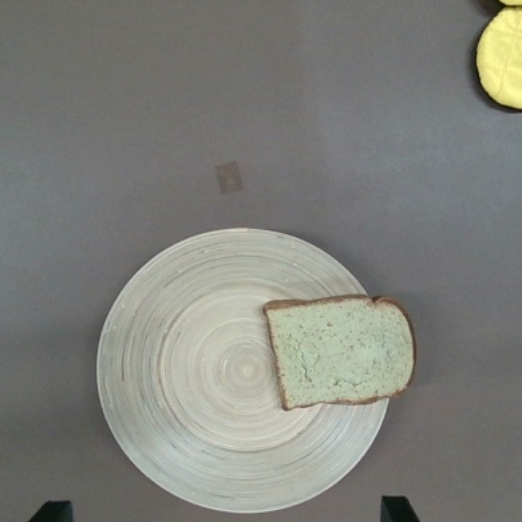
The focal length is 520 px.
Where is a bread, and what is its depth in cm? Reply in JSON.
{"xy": [341, 350], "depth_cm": 51.9}
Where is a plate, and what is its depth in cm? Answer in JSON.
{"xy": [192, 374], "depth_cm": 56.5}
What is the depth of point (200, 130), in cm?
53.2
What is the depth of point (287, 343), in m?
0.53
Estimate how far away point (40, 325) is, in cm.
56.7
